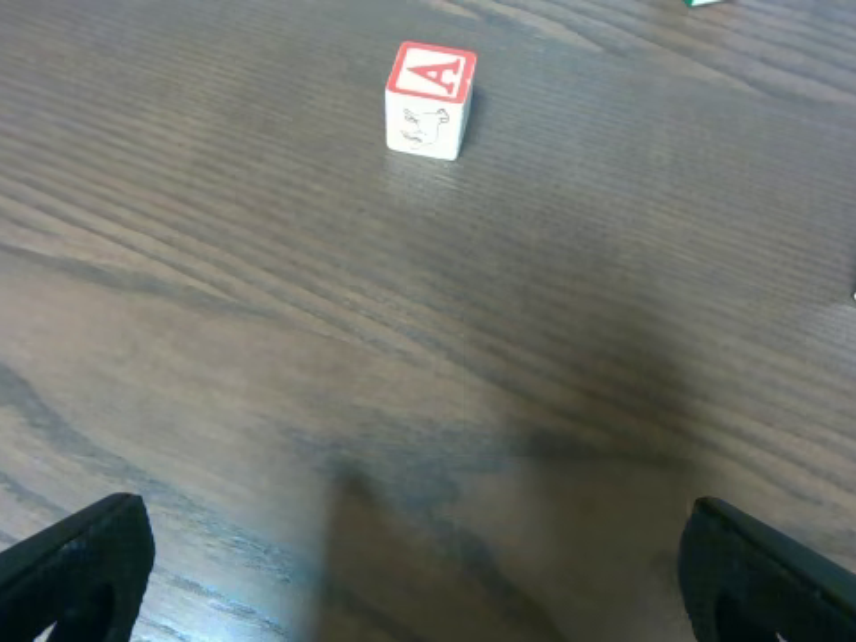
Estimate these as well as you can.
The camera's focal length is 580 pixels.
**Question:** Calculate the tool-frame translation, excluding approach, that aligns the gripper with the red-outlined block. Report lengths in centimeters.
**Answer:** 0.8 to the right / 6.0 up

